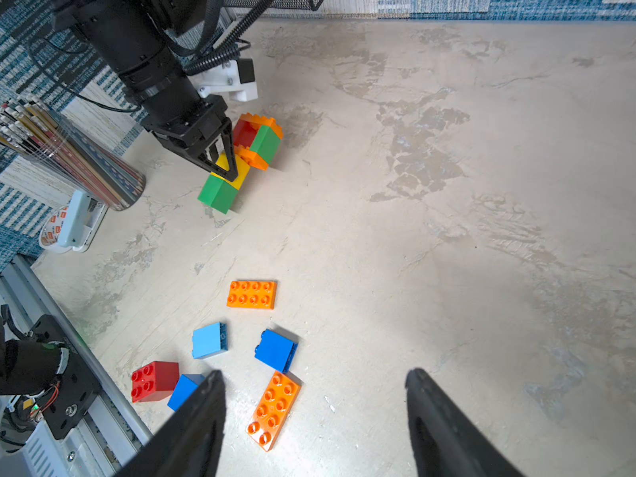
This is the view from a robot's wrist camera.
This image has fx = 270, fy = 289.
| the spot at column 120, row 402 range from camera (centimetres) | 35.2 |
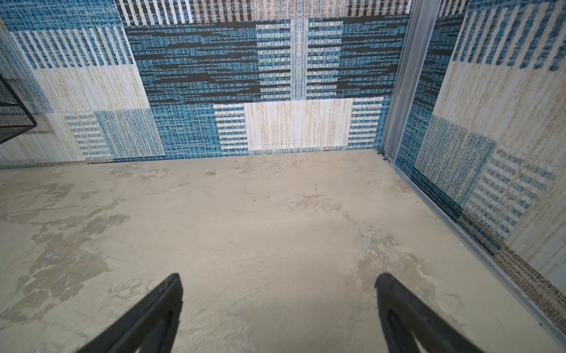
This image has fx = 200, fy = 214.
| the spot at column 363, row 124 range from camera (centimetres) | 48.9 |
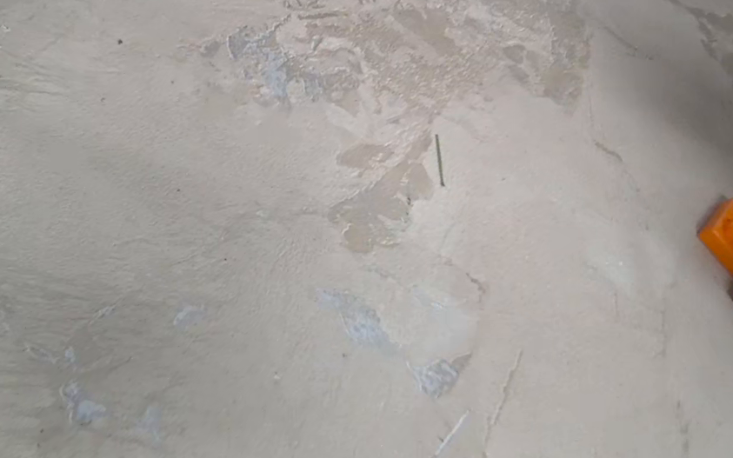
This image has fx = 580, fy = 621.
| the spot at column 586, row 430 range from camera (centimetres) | 27.4 |
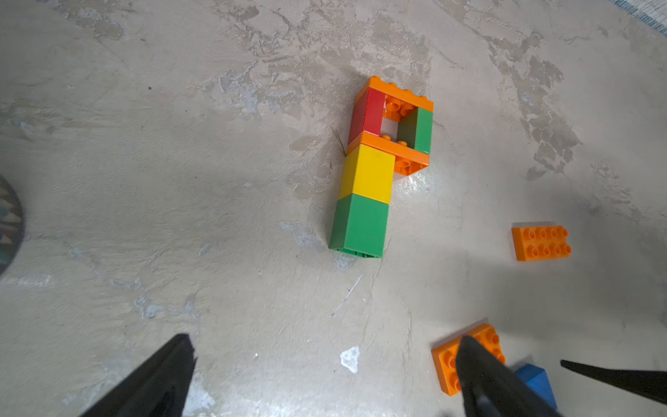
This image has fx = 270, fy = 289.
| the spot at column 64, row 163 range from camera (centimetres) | 17.3 |
